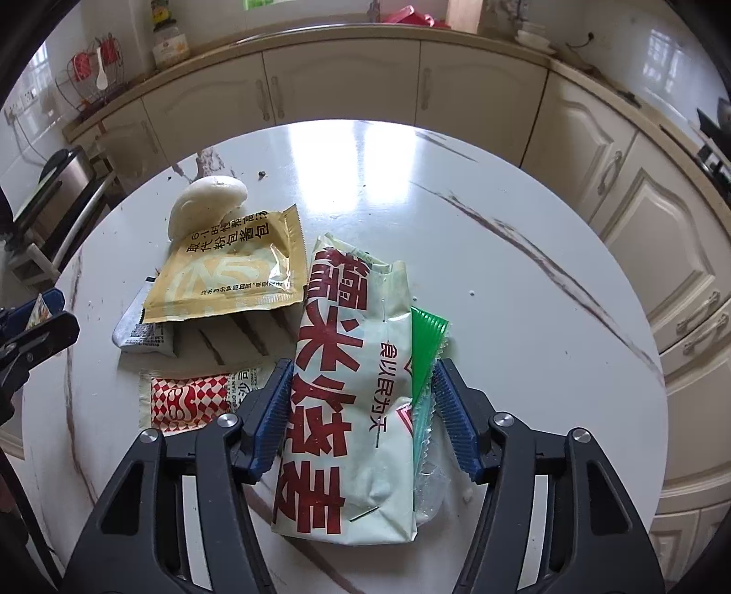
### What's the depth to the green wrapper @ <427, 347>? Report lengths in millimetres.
I'd say 117 millimetres.

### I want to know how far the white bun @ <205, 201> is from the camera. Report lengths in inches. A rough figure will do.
Looks like 6 inches.

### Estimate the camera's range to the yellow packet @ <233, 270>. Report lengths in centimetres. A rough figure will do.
It's roughly 13 centimetres from the lens.

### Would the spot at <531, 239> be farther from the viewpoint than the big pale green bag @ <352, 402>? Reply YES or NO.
YES

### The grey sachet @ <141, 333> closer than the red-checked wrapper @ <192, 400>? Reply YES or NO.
NO

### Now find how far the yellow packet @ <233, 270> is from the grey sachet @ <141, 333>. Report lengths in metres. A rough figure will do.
Close to 0.07 metres.

